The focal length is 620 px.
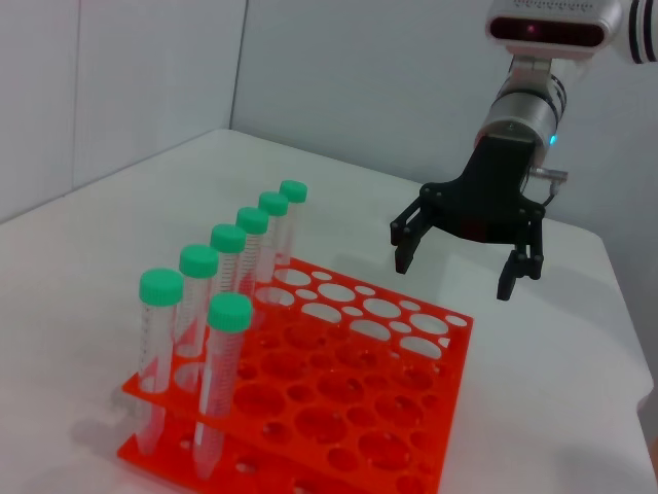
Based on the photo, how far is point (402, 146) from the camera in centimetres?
91.7

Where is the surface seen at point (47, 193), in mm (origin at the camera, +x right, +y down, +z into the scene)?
(-260, -53, 599)

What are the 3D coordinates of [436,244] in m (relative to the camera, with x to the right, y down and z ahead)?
(0.133, -0.006, 0.730)

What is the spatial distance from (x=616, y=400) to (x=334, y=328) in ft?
0.845

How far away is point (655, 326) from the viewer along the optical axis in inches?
36.38

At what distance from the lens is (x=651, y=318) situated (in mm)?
921

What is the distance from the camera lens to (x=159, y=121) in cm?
75.6

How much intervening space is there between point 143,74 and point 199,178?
0.434ft

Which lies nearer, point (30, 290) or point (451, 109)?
point (30, 290)

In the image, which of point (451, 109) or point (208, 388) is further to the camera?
point (451, 109)

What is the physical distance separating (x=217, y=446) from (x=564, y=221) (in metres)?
0.709

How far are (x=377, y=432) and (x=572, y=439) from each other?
19.6 cm

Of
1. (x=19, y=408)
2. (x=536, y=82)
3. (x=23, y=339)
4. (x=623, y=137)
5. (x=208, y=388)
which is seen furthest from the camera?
(x=623, y=137)

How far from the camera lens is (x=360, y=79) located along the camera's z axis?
89.2cm

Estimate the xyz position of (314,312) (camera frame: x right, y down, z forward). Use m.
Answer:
(-0.006, 0.050, 0.498)

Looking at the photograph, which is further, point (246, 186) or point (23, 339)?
point (246, 186)

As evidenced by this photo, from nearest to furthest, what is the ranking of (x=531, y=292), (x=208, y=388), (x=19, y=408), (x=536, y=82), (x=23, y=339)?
(x=208, y=388) → (x=19, y=408) → (x=23, y=339) → (x=536, y=82) → (x=531, y=292)

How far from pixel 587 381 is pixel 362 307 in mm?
222

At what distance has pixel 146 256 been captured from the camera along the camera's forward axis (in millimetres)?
556

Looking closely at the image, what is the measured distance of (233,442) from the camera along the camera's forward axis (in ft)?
1.142

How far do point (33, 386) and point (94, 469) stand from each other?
78 millimetres

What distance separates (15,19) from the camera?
1.583ft

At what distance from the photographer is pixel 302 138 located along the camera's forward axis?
0.946 meters
